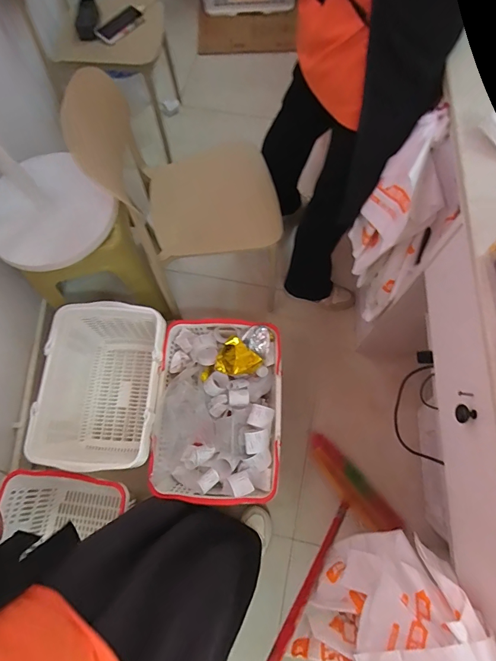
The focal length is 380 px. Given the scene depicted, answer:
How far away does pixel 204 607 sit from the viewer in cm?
58.8

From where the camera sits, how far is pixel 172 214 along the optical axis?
3.691 ft

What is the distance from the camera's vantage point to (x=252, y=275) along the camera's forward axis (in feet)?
4.202

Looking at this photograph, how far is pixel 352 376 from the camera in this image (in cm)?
121.2

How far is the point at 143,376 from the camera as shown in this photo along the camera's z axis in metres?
1.172

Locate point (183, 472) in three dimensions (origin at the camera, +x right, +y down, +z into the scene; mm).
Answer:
(-176, 387, 1038)

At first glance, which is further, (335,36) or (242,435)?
(242,435)

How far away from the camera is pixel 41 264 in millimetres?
889

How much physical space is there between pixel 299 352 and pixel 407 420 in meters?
0.385

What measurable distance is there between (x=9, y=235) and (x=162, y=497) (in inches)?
28.72

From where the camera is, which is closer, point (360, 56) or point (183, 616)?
point (183, 616)

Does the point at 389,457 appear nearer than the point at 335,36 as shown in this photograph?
No

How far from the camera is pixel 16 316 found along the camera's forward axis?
112.8cm

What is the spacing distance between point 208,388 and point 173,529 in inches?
14.17

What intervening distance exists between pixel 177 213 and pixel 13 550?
3.029 ft

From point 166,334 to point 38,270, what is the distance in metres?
0.344

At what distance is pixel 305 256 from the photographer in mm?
1174

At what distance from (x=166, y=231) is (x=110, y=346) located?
0.407m

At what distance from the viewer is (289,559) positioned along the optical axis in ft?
3.422

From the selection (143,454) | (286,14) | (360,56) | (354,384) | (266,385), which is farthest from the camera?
(286,14)

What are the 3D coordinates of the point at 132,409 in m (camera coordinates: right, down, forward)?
(-0.352, 0.240, 1.149)

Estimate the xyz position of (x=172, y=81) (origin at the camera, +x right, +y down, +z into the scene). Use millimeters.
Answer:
(-284, -942, 1436)

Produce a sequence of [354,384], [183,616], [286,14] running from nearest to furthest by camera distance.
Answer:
[183,616]
[354,384]
[286,14]
